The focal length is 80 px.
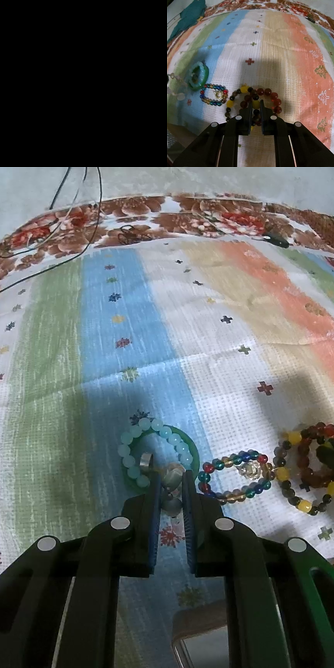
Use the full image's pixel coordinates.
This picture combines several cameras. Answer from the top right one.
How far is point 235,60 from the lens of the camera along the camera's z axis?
0.176 m

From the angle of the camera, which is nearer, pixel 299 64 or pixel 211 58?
pixel 299 64

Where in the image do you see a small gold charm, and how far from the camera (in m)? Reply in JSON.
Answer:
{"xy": [218, 95], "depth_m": 0.150}

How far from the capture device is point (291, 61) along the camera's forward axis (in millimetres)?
161

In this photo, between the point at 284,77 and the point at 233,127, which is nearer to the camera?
the point at 233,127

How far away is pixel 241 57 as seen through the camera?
17.7 centimetres

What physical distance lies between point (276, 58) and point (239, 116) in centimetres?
14.7

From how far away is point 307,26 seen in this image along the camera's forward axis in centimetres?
24.5

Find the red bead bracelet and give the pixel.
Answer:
[274,96]

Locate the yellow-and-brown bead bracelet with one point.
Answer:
(230, 104)

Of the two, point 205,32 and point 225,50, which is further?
point 205,32

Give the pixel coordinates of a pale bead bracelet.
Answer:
(176, 88)

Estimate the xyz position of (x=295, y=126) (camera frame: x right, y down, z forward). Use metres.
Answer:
(0.042, 0.041, 0.058)

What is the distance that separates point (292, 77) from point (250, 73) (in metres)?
0.089

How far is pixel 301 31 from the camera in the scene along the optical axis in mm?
222

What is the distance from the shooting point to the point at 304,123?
4.38 inches

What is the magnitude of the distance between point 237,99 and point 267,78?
0.072m

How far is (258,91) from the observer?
13.9 centimetres

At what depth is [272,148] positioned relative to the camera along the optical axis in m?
0.100

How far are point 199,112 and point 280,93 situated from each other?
0.173m

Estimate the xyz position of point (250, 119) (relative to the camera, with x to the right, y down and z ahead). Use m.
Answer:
(-0.001, 0.037, 0.077)
